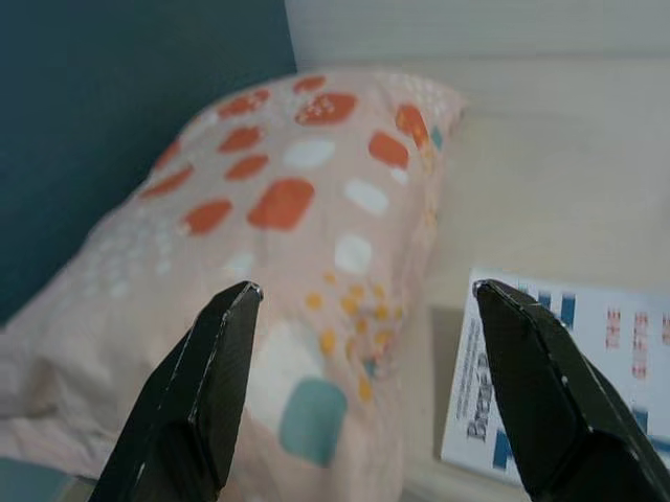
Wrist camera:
Operator: How far does pixel (x=564, y=470) lie from the point of view of this shot?
Robot: 7.1 centimeters.
Operator: In this picture, how far from the camera is pixel (x=23, y=319)?
Robot: 37.3 centimeters.
Operator: What's the depth to pixel (x=622, y=348)?
Robot: 30.0 centimeters.
Operator: What depth does the camera see pixel (x=329, y=472) at?
Robot: 26.8 centimeters.
